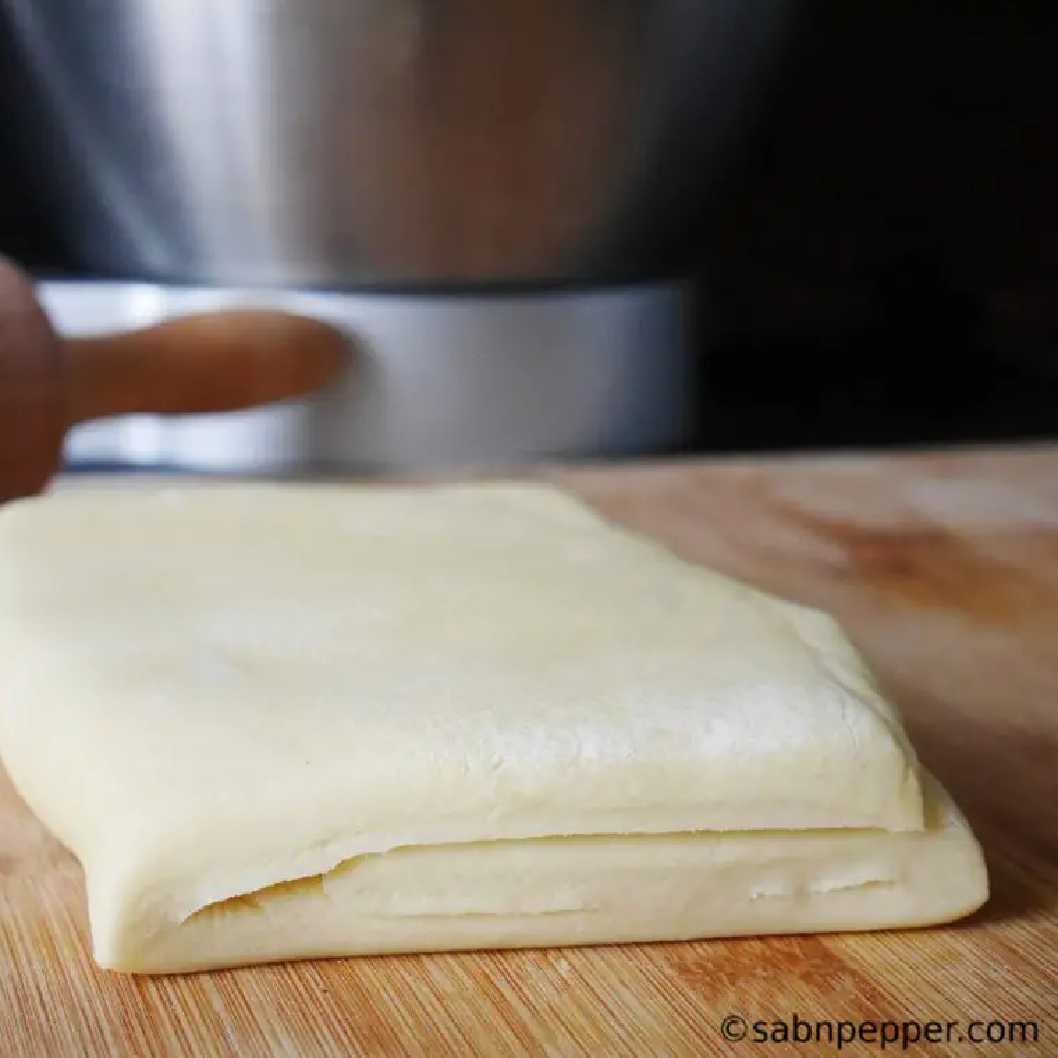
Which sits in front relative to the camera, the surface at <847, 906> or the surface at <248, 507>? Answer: The surface at <847, 906>
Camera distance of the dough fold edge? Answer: 0.396 meters
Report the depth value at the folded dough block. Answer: 0.397 meters
